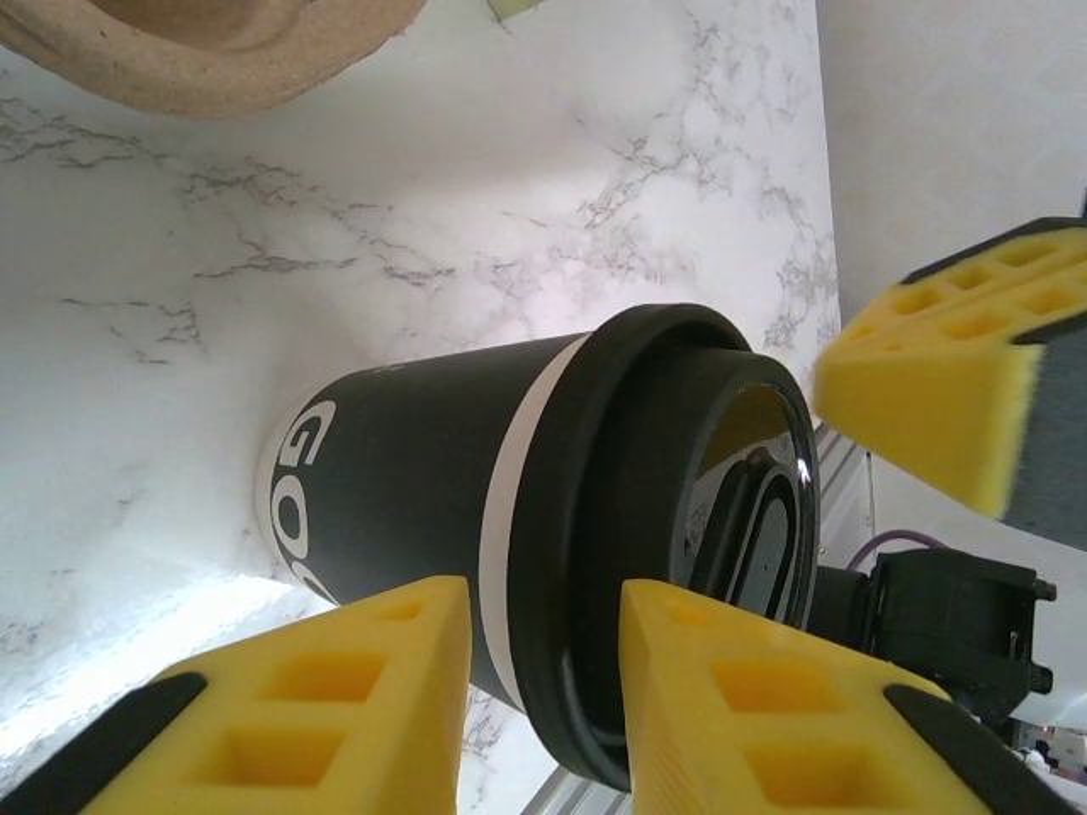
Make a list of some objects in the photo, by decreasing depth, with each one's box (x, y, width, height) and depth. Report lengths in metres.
- brown cardboard bowl: [0, 0, 425, 119]; 0.105 m
- black travel cup: [256, 304, 563, 486]; 0.095 m

